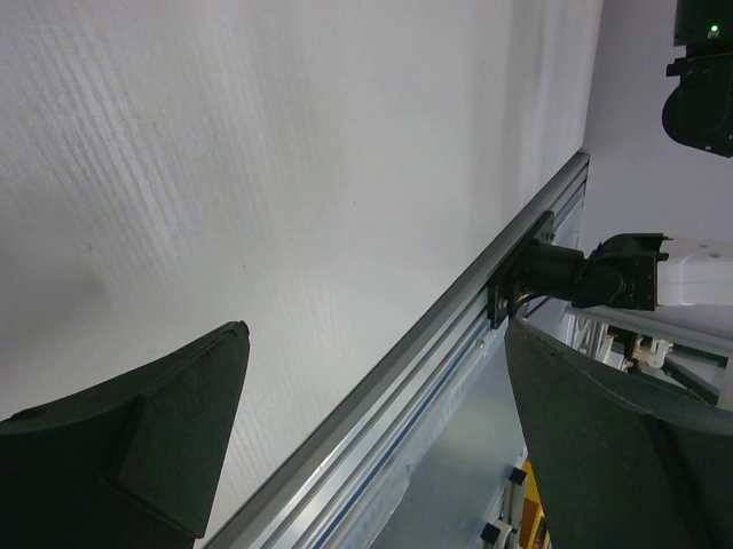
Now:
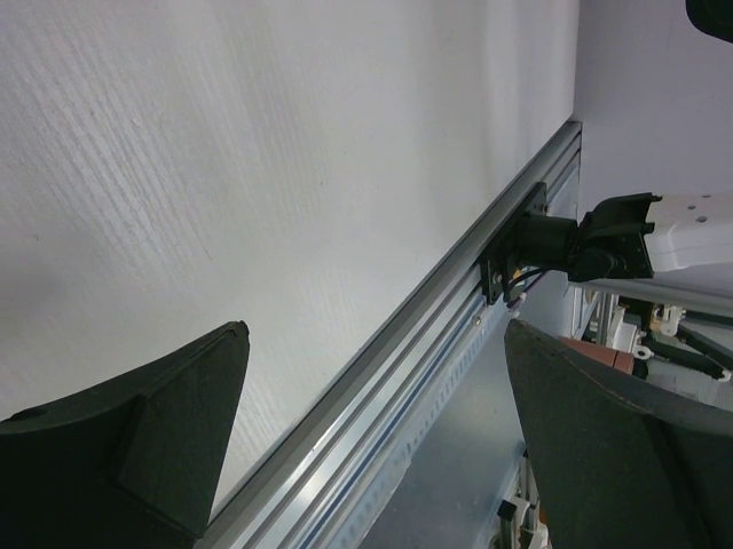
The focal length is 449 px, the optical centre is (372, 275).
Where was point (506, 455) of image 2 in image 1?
[494, 479]
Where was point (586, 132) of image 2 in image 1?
[593, 164]
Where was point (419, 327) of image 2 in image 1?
[428, 349]
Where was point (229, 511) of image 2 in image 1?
[237, 529]
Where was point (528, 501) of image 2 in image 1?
[510, 525]
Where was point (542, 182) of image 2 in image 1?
[550, 211]
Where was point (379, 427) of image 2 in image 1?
[382, 447]
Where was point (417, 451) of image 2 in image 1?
[415, 472]
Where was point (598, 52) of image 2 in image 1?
[611, 87]
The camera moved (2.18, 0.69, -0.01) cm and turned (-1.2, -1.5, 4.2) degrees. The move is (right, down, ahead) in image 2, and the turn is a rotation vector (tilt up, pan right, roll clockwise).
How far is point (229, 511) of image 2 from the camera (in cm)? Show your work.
Same point in image 1: (237, 529)
Lens distortion: small
Corrected for the turn = (237, 529) rotated by (1.2, 1.5, -4.2) degrees = (269, 524)
Parallax in x = 269 - 229 = 40 px
Pixels from centre = 269 - 372 = -103 px
Depth = (focal length * move right - pixels from centre * move ahead) / parallax = (449 * 2.18 - (-103) * (-0.01)) / 40 = (978.82 - 1.03) / 40 = 977.79 / 40 = 24.4 cm
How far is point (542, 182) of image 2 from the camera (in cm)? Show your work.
Same point in image 1: (550, 211)
Lens distortion: small
Corrected for the turn = (550, 211) rotated by (1.2, 1.5, -4.2) degrees = (559, 187)
Parallax in x = 559 - 542 = 17 px
Pixels from centre = 559 - 372 = 187 px
Depth = (focal length * move right - pixels from centre * move ahead) / parallax = (449 * 2.18 - 187 * (-0.01)) / 17 = (978.82 - (-1.87)) / 17 = 980.69 / 17 = 57.7 cm
